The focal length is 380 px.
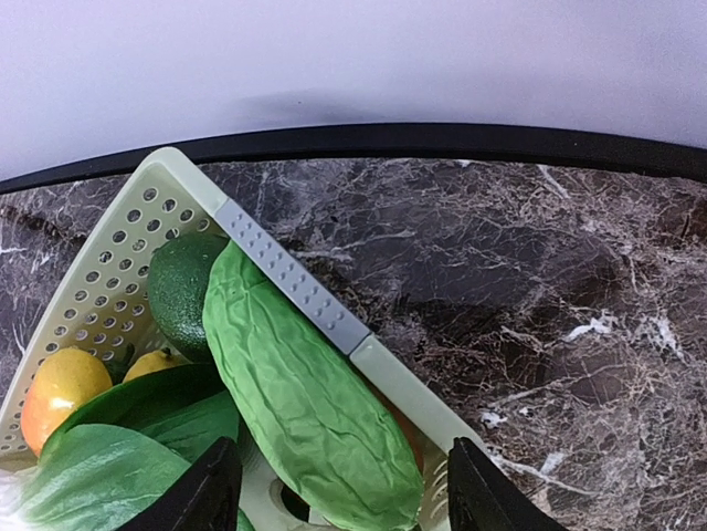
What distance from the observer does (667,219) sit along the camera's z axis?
0.163 metres

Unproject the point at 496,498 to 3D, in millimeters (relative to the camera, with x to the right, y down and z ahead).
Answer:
(31, 47, 62)

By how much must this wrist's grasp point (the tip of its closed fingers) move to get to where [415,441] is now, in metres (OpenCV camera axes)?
(0.023, 0.005, 0.019)

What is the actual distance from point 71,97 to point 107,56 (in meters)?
0.082

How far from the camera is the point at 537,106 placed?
19.3 cm

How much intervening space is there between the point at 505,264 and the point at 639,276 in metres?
0.080

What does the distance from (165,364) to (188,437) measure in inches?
2.62

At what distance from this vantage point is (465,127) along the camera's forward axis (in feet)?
0.731

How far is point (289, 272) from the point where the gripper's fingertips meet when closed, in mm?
65

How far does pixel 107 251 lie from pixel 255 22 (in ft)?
0.484

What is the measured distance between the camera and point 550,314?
175 mm

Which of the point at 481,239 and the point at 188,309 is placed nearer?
the point at 188,309

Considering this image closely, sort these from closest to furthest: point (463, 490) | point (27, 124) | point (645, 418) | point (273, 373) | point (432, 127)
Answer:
point (463, 490) → point (273, 373) → point (645, 418) → point (432, 127) → point (27, 124)

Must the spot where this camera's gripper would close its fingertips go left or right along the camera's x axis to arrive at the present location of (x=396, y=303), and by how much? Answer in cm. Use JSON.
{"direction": "right", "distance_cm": 2.8}

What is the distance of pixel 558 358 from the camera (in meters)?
0.169

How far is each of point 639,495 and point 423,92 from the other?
0.864 feet

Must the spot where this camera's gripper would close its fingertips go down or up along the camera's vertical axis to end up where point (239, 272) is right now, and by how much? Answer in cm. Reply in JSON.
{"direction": "up", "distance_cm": 4.9}

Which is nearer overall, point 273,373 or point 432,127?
point 273,373

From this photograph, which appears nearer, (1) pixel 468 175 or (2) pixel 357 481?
(2) pixel 357 481

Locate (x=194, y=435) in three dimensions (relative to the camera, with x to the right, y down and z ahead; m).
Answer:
(-0.060, 0.069, 0.136)

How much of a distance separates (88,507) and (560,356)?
0.233m

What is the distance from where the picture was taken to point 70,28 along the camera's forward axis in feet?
0.527

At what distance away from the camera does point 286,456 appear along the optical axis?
3.87 inches

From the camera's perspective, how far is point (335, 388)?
10.8 cm

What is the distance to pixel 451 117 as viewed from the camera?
0.225 meters

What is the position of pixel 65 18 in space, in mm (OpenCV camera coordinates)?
(-169, -151, 152)

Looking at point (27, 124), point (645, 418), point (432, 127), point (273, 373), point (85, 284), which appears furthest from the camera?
point (27, 124)
